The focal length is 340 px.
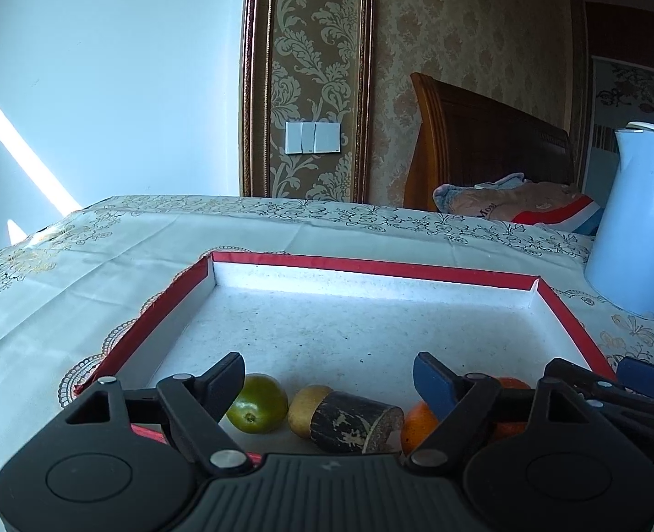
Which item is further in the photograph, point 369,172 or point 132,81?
point 369,172

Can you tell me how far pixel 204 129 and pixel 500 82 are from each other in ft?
4.782

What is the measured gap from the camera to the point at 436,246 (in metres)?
0.438

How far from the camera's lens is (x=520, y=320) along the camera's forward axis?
0.277 metres

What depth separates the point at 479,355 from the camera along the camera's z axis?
23.6cm

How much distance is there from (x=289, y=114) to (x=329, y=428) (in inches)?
34.14

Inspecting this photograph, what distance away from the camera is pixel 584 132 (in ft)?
7.467

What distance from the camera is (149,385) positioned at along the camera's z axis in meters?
0.194

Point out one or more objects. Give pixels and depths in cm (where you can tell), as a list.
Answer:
- cushion [528,200]: 117.1 cm
- green round fruit [257,403]: 16.1 cm
- light switch [309,136]: 91.1 cm
- orange [419,429]: 14.6 cm
- red-rimmed white tray [378,269]: 30.0 cm
- light blue electric kettle [645,222]

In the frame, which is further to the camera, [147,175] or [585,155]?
[585,155]

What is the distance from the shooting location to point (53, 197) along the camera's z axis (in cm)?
65.5

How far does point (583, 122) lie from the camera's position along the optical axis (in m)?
2.185

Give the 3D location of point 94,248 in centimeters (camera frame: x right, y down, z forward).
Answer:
(-32.1, -2.7, 39.6)

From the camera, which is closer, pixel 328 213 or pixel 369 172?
pixel 328 213

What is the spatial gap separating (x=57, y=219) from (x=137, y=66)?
1.431 feet

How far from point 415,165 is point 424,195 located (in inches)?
4.61

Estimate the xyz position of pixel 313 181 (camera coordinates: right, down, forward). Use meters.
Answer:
(-0.038, -0.246, 0.980)

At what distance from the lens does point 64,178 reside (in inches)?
25.83
